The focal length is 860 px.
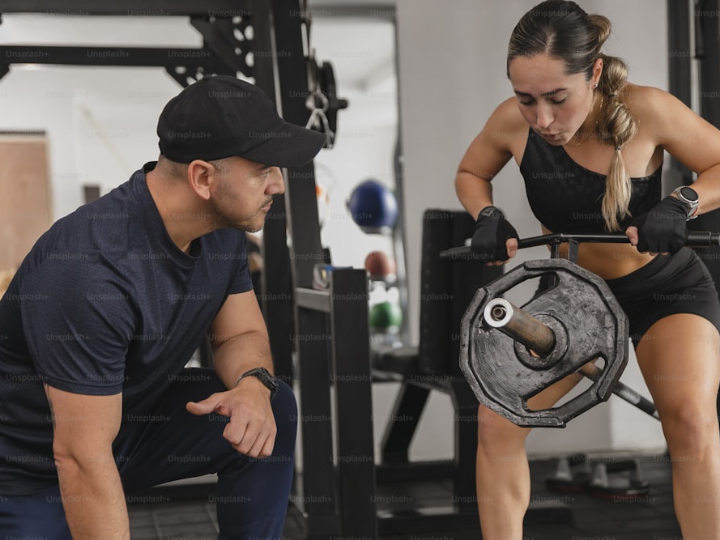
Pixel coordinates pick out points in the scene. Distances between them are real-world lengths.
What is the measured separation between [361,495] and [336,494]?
1.99 feet

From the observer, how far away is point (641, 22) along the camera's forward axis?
4726 millimetres

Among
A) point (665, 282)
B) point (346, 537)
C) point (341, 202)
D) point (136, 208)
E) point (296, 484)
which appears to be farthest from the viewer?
point (341, 202)

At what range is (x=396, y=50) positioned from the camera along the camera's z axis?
4928 millimetres

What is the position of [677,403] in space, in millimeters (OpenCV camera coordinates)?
(727, 306, 1986)

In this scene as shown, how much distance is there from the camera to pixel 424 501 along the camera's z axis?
12.8 feet

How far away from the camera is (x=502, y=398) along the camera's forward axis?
6.15ft

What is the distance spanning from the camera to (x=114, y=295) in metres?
1.72

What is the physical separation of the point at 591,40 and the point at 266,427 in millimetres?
1157

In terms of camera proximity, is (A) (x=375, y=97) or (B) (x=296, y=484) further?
(A) (x=375, y=97)

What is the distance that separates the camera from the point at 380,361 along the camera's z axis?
386cm

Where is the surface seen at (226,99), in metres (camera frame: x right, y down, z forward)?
(-0.28, -0.36, 1.82)

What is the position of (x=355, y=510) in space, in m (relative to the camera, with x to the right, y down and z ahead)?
(-0.02, 0.80, 2.86)

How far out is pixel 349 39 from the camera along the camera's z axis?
7.30 m

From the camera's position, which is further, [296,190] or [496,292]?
[296,190]

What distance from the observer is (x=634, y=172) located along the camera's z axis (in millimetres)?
2155

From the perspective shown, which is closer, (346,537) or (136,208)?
(136,208)

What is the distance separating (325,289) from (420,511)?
100 centimetres

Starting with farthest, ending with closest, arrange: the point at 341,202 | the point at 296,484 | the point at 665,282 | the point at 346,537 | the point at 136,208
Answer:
the point at 341,202, the point at 296,484, the point at 346,537, the point at 665,282, the point at 136,208

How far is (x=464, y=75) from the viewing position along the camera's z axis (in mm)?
4717

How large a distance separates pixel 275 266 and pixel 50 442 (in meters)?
1.86

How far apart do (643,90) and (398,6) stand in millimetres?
2906

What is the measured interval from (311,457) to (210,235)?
5.01 ft
